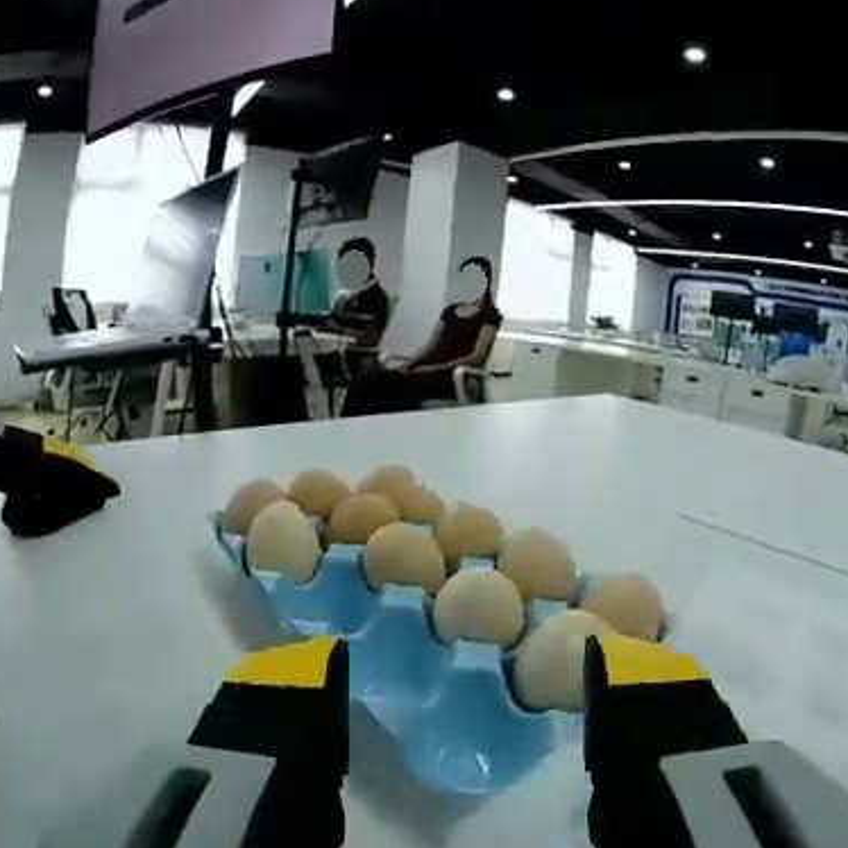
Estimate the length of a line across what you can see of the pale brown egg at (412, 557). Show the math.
True span ≈ 3.9 cm
Endpoints: (363, 551), (442, 561)
Span in pixels = √((442 - 363)² + (561 - 551)²) = 80 px
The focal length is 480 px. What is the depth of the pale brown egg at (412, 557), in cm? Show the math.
Depth = focal length · true span / span in pixels = 480 · 3.9 / 80 = 23.4 cm
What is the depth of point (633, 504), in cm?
44.3
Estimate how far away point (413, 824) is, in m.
0.12
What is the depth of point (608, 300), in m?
6.02
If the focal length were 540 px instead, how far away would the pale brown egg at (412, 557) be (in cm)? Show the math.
Depth = focal length · true span / span in pixels = 540 · 3.9 / 80 = 26.3 cm
